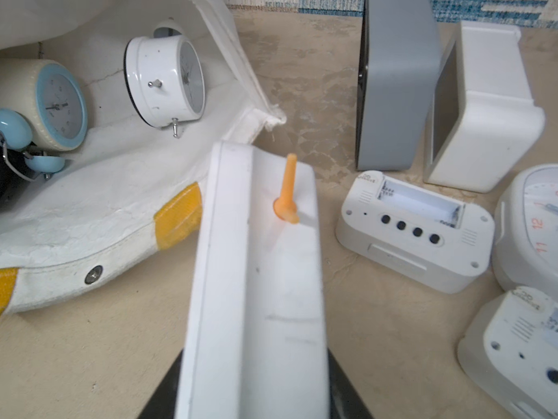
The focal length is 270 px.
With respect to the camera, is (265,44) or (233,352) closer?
(233,352)

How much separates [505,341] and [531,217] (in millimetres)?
86

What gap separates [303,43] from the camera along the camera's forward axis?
40.2cm

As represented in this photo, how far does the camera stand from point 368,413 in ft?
0.226

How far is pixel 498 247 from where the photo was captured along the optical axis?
0.625 ft

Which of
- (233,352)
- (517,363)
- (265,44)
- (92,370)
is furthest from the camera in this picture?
(265,44)

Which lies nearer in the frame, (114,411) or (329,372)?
(329,372)

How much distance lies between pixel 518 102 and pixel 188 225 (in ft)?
0.748

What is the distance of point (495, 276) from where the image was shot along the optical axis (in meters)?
0.199

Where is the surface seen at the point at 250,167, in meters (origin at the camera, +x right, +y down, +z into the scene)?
(-0.010, -0.014, 0.096)

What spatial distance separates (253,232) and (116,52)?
0.338m

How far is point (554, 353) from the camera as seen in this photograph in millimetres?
147

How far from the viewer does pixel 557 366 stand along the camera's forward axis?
0.144 m

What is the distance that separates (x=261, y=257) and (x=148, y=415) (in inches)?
1.82

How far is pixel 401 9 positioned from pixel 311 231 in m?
0.191

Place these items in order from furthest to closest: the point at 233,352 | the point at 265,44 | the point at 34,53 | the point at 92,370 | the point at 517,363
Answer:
the point at 265,44 → the point at 34,53 → the point at 92,370 → the point at 517,363 → the point at 233,352

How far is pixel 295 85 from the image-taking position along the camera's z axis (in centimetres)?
34.4

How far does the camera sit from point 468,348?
16.2cm

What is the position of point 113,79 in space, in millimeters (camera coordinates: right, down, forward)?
(-201, -147, 315)

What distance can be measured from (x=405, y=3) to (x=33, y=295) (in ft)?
1.055

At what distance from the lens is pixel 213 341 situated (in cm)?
6.8

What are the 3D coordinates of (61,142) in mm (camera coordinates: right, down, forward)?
(-219, -62, 256)

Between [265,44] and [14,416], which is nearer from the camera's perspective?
[14,416]
